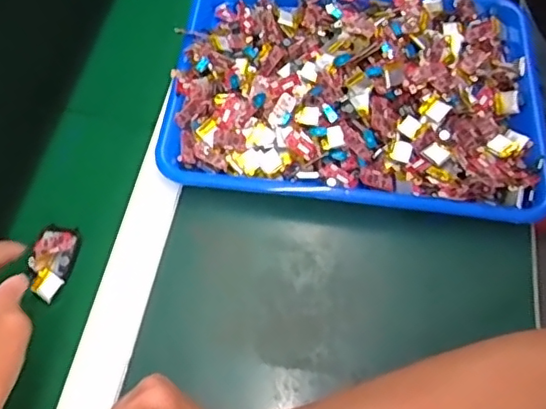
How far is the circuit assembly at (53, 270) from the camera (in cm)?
47.1
